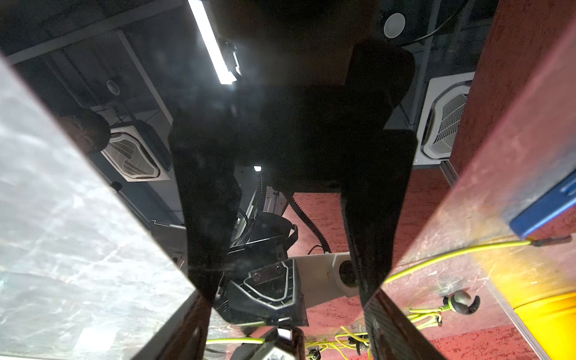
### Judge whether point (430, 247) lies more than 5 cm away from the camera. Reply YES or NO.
YES

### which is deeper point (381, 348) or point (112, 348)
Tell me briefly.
Ranking point (381, 348) and point (112, 348) by depth, the farther comes out as point (112, 348).

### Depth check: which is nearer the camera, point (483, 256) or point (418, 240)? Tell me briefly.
Weighing point (483, 256) against point (418, 240) for camera distance, the nearer is point (418, 240).

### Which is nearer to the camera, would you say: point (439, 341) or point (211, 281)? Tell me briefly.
Of point (439, 341) and point (211, 281), the shallower in depth is point (211, 281).

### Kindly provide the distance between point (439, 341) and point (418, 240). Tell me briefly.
Point (418, 240) lies at a distance from point (439, 341) of about 74.9 cm.

